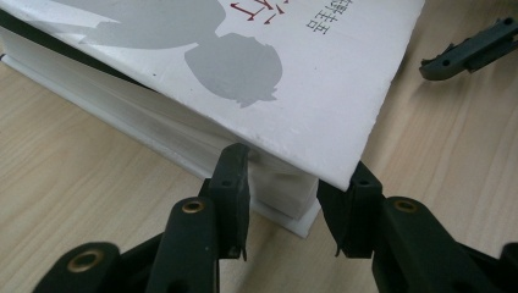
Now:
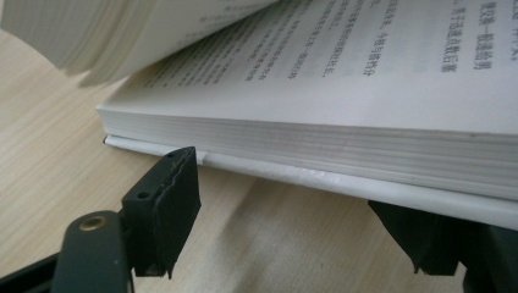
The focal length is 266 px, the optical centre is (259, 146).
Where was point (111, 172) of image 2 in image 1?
[28, 129]
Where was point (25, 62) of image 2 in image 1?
out of view
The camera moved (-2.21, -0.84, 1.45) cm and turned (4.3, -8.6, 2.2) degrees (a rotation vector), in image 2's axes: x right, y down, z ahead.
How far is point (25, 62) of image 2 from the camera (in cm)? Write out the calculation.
In image 1: out of view, so can't triangulate
Depth by eye ≈ 21.8 cm
